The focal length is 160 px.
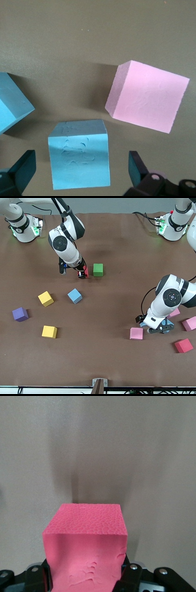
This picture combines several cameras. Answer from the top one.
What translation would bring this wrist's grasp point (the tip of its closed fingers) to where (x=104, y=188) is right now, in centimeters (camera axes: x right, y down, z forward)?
(2.6, 7.1, 6.9)

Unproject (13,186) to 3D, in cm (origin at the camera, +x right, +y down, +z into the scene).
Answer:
(-4.8, 5.0, 8.6)

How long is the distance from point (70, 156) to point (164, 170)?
0.156 metres

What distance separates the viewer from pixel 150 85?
15.7 centimetres

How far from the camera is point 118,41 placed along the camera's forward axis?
8.28 inches

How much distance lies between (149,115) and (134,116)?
0.015 m

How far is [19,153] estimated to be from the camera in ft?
0.713

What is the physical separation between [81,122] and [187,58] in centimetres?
16.7

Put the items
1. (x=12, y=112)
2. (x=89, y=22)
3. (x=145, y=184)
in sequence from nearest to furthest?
(x=145, y=184) → (x=12, y=112) → (x=89, y=22)

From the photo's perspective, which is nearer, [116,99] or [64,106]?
[116,99]

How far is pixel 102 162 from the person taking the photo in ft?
0.530

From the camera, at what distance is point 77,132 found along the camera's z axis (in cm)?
17.0

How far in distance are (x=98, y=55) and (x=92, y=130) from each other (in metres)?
0.100

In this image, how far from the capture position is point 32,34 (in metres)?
0.202

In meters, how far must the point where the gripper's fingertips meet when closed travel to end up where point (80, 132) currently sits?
0.027

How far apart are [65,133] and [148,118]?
0.087 m

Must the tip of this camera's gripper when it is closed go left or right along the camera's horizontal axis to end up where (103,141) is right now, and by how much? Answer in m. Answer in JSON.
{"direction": "right", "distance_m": 0.022}

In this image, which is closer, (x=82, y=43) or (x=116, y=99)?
(x=116, y=99)

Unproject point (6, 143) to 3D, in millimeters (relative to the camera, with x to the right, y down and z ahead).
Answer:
(-128, 63, 214)

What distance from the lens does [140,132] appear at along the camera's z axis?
226 mm

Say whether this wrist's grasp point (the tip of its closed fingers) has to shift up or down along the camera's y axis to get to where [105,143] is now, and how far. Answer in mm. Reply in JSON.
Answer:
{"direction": "up", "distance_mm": 18}

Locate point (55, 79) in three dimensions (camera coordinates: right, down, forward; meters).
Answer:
(-0.057, -0.025, 0.210)

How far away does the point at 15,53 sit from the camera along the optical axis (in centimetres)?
20.3

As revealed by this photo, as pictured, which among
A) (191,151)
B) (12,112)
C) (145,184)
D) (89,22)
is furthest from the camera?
(191,151)

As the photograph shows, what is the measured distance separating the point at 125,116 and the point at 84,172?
0.234 feet

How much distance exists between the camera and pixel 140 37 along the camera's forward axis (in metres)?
0.212

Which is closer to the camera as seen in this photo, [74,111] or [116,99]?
[116,99]
